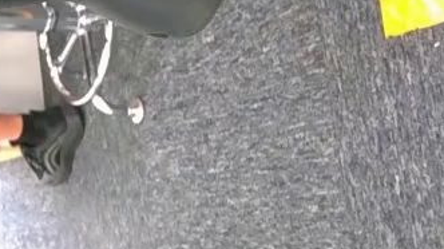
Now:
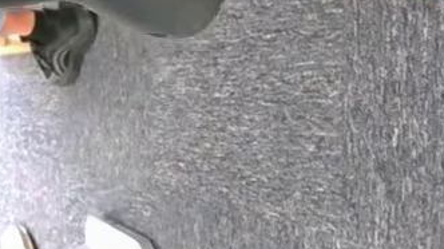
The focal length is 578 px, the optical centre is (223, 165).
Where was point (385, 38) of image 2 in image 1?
[371, 89]
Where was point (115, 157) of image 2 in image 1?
[117, 248]
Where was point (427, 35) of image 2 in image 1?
[411, 80]
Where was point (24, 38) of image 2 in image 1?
[14, 142]
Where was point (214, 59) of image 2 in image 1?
[204, 136]
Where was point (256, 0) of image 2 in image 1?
[238, 73]
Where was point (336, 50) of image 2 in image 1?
[324, 108]
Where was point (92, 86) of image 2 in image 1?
[86, 180]
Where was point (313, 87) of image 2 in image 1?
[307, 148]
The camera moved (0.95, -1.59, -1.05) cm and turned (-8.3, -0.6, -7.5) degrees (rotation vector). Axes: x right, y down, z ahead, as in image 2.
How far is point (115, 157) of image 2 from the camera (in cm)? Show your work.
Match in image 1: (117, 248)
Lens distortion: small
Without the rotation = (117, 248) rotated by (8.3, 0.6, 7.5) degrees = (120, 150)
Disparity in y = 150 - 157 = -7 px, too small to triangulate
Depth ≈ 136.1 cm
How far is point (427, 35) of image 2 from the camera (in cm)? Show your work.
Match in image 1: (411, 80)
Lens distortion: small
Without the rotation = (411, 80) rotated by (8.3, 0.6, 7.5) degrees = (439, 19)
Disparity in y = 19 - 35 = -16 px
Pixels from centre = 19 - 165 = -146 px
Depth = (focal length * move down - pixels from centre * move ahead) / disparity = (578 * (-1.59) - (-146) * (-1.05)) / (-16) = (-919.02 - 153.3) / (-16) = -1072.32 / (-16) = 67.0 cm
